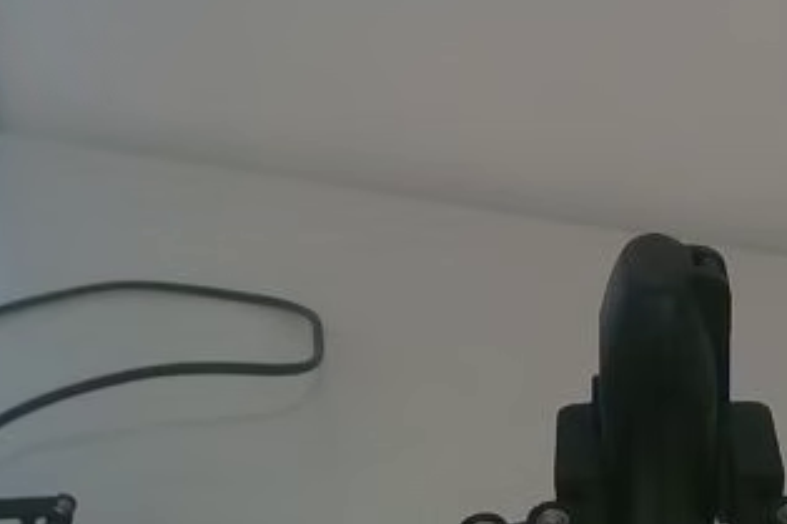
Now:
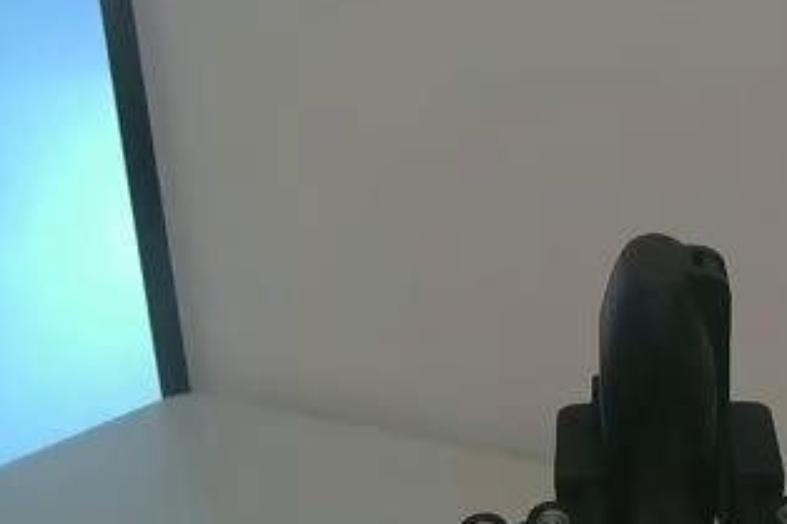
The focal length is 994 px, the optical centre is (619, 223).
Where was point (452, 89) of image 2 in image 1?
out of view
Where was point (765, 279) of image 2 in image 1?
[592, 9]
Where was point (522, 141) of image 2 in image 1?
out of view
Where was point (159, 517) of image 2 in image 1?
out of view
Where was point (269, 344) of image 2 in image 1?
[69, 82]
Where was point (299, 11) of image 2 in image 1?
out of view
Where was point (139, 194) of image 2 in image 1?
out of view
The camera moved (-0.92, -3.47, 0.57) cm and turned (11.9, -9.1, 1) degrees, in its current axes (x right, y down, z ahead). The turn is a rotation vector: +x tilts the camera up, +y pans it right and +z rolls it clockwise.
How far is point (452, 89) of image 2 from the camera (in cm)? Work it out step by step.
Same point in image 1: out of view, so can't triangulate
Depth ≈ 62.6 cm
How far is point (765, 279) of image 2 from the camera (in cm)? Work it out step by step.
Same point in image 1: (592, 9)
Lens distortion: small
Corrected for the turn = (592, 9) rotated by (-11.9, 9.1, -1) degrees = (748, 217)
Disparity in y = 217 - 279 = -62 px
Pixels from centre = 217 - 223 = -6 px
Depth = (focal length × move down - pixels from centre × move ahead) / disparity = (994 × (-3.47) - (-6) × 0.57) / (-62) = (-3449.18 - (-3.42)) / (-62) = -3445.76 / (-62) = 55.6 cm
